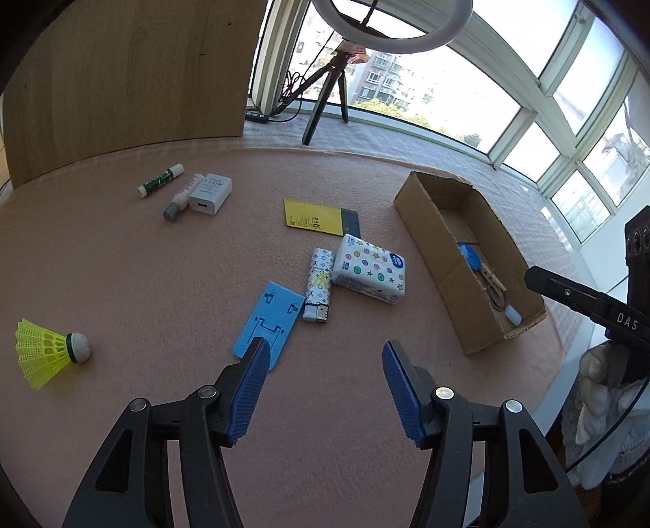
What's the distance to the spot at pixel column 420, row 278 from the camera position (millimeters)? about 303 mm
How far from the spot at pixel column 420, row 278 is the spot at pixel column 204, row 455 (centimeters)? about 30.1 cm
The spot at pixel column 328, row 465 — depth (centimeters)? about 16.3 cm
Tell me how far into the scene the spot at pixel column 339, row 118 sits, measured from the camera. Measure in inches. about 20.4 in
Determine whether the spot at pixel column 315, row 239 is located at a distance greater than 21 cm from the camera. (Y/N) Y
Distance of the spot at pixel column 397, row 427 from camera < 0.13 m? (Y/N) N
